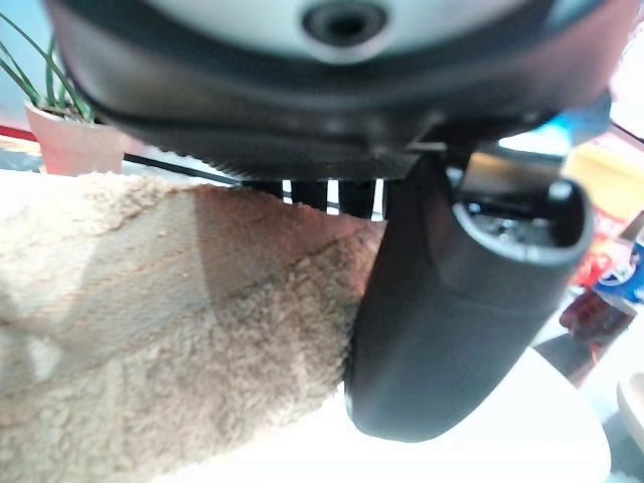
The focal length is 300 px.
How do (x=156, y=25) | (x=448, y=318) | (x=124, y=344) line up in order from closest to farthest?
1. (x=156, y=25)
2. (x=448, y=318)
3. (x=124, y=344)

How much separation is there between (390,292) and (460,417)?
4.0cm

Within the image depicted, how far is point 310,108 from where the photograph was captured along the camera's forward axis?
0.160 feet

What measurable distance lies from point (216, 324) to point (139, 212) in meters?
0.04

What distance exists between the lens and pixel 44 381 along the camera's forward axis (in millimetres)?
81

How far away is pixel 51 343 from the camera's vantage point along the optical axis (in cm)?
8.4

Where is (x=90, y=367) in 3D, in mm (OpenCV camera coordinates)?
(-68, 30, 83)

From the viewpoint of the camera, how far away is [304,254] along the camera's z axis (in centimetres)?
9.6

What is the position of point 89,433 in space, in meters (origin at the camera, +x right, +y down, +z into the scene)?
(-0.063, 0.045, 0.077)

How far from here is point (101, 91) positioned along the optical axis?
4.9 cm

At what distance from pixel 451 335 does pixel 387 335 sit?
15mm

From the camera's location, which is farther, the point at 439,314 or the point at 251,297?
the point at 251,297

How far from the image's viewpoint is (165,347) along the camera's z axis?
87 mm

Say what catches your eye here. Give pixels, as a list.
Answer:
- cloth [151, 331]

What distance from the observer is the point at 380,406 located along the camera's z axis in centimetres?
8.4

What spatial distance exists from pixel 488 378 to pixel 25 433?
0.377 feet

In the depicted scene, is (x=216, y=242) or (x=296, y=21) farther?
(x=216, y=242)

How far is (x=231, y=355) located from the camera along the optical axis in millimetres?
87
